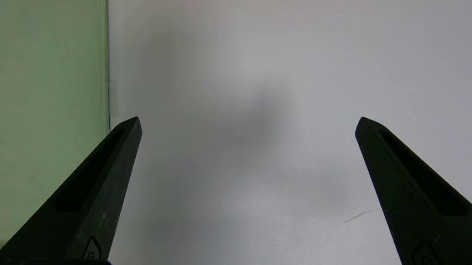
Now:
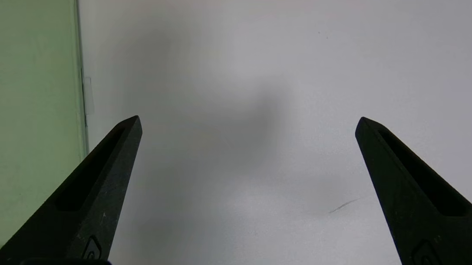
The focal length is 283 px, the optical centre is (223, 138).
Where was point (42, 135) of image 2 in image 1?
[66, 135]
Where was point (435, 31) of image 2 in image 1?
[454, 49]
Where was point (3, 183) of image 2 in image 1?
[26, 180]
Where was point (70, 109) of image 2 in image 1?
[94, 111]
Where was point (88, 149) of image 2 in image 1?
hidden
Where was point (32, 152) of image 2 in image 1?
[56, 151]
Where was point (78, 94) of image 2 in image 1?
[104, 97]
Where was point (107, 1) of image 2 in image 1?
[135, 9]
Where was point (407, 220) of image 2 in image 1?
on the gripper
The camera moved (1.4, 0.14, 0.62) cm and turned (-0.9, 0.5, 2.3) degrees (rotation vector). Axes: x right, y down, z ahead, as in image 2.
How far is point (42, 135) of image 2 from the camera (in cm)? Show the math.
Same point in image 1: (66, 135)
Lens distortion: small
Corrected for the turn = (66, 135) rotated by (0.9, -0.5, -2.3) degrees = (63, 137)
Parallax in x = 63 - 42 = 21 px
Pixels from centre = 63 - 223 = -160 px
Depth = (focal length · move right - pixels from centre · move ahead) / parallax = (283 · 1.4 - (-160) · 0.62) / 21 = (396.2 - (-99.2)) / 21 = 495.4 / 21 = 23.6 cm
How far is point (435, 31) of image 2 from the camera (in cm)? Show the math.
Same point in image 1: (454, 49)
Lens distortion: small
Corrected for the turn = (454, 49) rotated by (0.9, -0.5, -2.3) degrees = (447, 36)
Parallax in x = 447 - 435 = 12 px
Pixels from centre = 447 - 223 = 224 px
Depth = (focal length · move right - pixels from centre · move ahead) / parallax = (283 · 1.4 - 224 · 0.62) / 12 = (396.2 - 138.88) / 12 = 257.32 / 12 = 21.4 cm
